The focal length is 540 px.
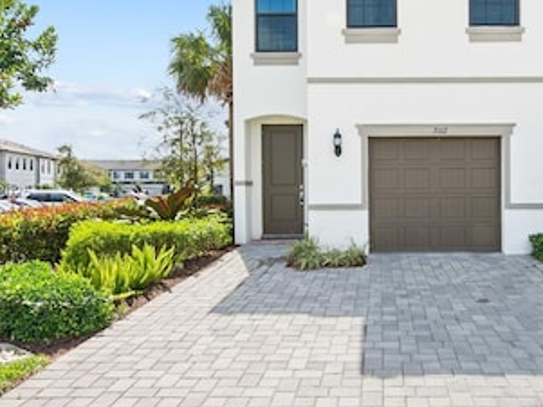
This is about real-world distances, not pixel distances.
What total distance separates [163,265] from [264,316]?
2.58 metres

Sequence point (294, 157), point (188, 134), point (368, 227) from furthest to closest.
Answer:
point (188, 134) > point (294, 157) > point (368, 227)

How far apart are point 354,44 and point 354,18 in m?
0.53

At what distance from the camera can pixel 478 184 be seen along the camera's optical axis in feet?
33.1

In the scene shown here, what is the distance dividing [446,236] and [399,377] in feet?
20.7

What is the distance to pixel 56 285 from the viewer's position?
21.1 ft

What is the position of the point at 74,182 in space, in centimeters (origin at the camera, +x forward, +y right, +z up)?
(5382, -1739, 195)

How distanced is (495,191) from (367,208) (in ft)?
8.42

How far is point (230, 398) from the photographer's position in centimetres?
435

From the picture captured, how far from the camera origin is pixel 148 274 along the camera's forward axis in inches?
323

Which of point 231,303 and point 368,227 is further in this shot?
point 368,227

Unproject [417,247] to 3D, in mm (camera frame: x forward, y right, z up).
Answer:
(10382, 2918, -884)

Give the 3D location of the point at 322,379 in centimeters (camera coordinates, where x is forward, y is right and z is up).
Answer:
(458, 45, -149)

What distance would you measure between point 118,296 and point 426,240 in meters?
5.78

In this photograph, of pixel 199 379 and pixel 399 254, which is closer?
pixel 199 379

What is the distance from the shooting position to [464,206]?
33.4 ft

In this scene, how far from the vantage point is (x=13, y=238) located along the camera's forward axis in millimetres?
9393

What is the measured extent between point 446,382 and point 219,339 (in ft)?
8.23

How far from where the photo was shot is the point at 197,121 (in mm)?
19236

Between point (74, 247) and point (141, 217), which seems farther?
point (141, 217)

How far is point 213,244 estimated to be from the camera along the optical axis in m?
11.3

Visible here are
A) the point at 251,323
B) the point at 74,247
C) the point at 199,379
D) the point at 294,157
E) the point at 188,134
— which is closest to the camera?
the point at 199,379

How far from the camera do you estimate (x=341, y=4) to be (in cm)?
1036
